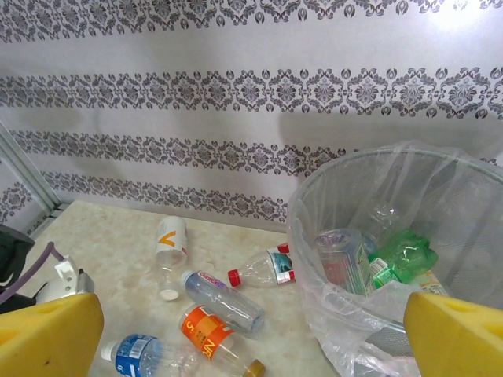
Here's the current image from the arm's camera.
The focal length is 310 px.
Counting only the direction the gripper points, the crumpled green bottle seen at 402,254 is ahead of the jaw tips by 0.264 m.
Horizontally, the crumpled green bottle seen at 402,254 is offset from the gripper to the right.
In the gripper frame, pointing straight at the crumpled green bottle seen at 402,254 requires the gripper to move down.
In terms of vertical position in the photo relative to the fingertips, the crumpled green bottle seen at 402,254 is further up.
